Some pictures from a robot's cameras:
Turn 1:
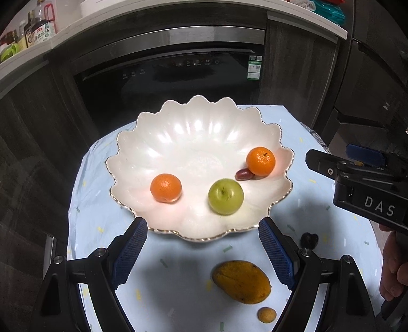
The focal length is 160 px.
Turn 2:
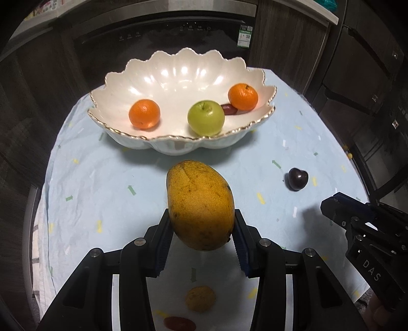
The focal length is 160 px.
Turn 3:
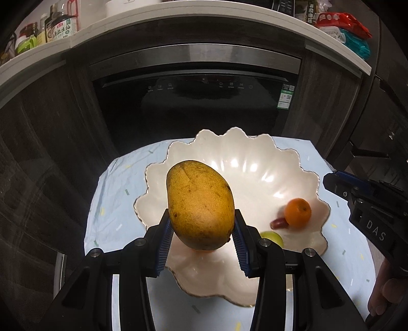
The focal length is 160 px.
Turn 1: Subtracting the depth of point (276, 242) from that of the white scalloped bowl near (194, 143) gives 24.3 cm.
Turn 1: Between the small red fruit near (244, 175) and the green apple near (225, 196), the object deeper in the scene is the small red fruit.
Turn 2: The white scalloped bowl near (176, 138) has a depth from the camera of 12.6 cm.
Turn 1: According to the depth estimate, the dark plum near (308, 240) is 17.7 cm from the camera.
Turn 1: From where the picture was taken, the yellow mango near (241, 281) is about 14.6 cm away.
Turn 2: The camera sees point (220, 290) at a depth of 12.1 cm.
